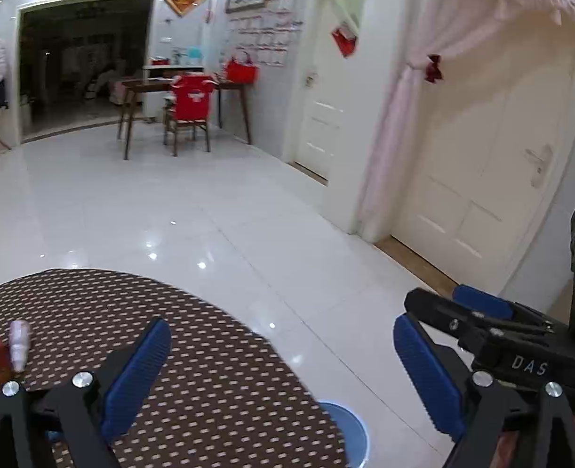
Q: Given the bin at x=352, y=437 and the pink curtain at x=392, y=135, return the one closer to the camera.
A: bin
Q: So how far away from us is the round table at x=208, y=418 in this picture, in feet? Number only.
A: 0.7
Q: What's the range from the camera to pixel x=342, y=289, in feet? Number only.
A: 4.8
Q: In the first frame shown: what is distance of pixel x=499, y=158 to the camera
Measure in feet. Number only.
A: 4.2
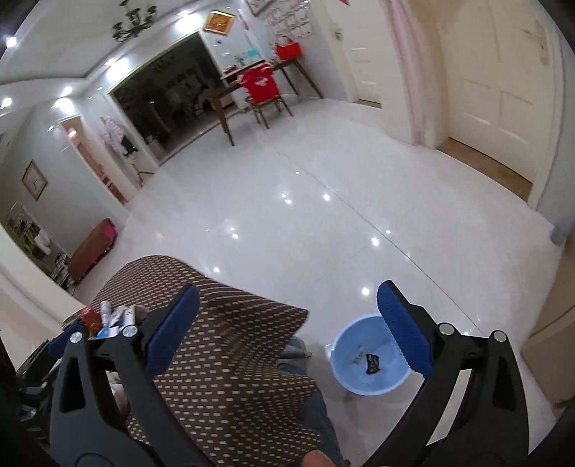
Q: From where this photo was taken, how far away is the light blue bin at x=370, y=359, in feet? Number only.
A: 2.1
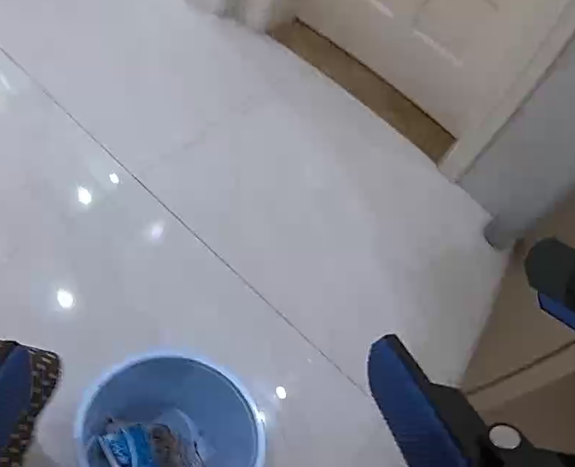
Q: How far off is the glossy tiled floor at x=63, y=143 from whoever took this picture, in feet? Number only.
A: 3.3
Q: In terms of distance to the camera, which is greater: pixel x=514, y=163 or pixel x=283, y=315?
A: pixel x=514, y=163
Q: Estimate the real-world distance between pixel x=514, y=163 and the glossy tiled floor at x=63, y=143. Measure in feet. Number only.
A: 4.3
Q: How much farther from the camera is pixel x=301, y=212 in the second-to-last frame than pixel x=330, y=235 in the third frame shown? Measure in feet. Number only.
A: 0.9
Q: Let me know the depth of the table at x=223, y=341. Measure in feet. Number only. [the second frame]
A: 0.8
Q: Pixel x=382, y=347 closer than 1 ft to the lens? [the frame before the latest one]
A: no
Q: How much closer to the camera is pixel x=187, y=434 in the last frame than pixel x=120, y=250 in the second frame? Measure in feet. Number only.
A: 5.1
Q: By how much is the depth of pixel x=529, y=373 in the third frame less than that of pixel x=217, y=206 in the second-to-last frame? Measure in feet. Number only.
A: 3.6
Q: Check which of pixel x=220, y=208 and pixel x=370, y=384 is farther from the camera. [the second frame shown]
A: pixel x=220, y=208
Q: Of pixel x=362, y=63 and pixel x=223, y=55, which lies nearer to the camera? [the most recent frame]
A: pixel x=223, y=55
